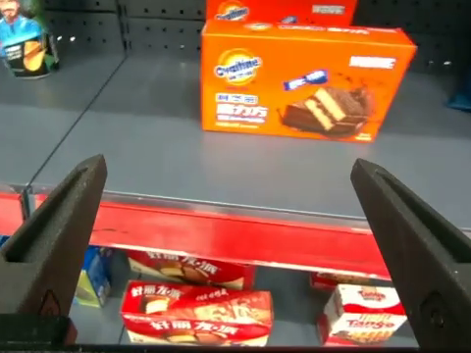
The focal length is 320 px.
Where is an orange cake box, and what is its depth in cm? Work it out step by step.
Location: (300, 81)
Opposite edges: (201, 77), (397, 86)
Apparent size = √((397 - 201)² + (86 - 77)²) = 196 px
Real size ≈ 17.0 cm
Distance from the camera = focal length × real size / apparent size = 320 × 17.0 / 196 = 27.8 cm
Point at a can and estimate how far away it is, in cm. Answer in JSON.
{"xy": [15, 20], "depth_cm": 36.9}
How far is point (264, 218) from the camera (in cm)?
25.9
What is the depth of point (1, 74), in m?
0.426
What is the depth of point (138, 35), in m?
0.456
